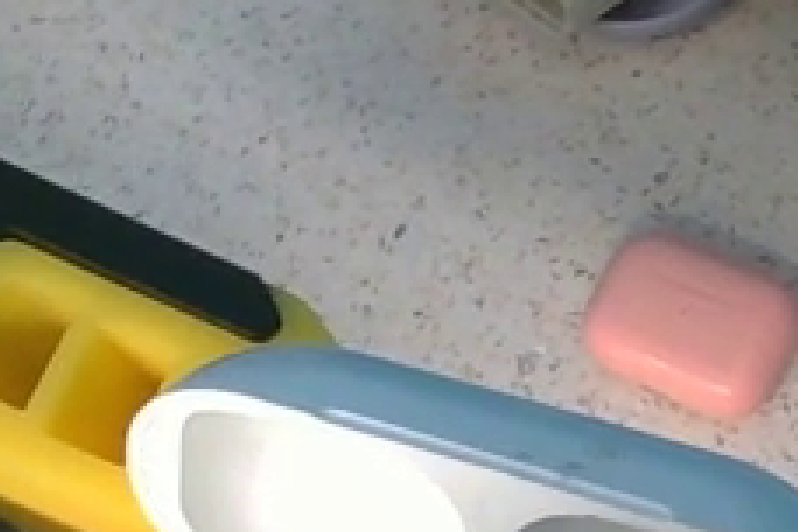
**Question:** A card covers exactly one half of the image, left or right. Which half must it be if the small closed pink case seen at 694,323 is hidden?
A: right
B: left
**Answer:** A

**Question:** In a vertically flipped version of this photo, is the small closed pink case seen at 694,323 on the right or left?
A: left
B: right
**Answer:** B

